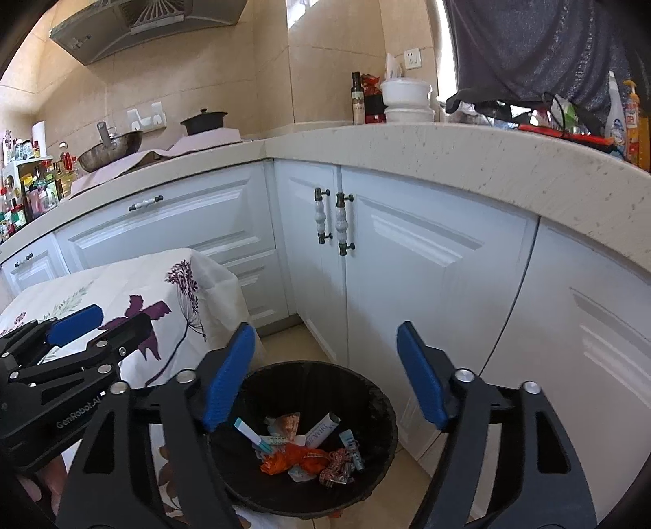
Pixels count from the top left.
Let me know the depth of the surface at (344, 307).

57.8 cm

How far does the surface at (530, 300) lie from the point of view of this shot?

18.3 cm

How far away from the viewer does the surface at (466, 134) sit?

16.9 cm

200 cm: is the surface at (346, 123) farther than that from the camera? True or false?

false

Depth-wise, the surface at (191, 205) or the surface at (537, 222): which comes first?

the surface at (537, 222)

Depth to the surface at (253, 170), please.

72.3 cm

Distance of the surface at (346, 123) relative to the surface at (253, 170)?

41.1 cm

